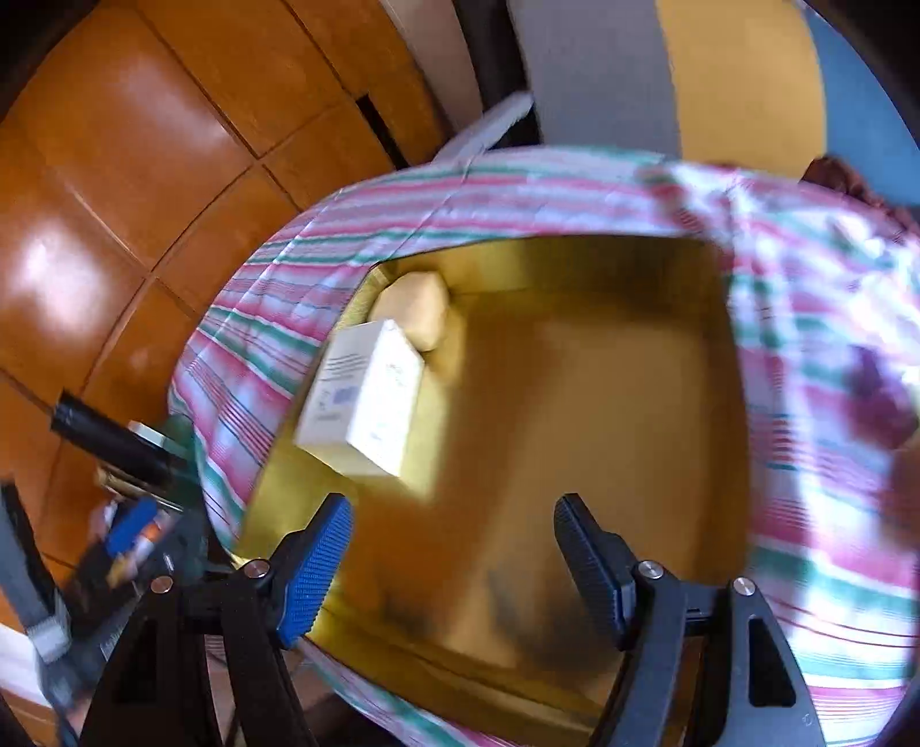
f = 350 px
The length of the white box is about 10.8 cm.
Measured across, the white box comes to 7.2 cm.
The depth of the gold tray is 21.8 cm.
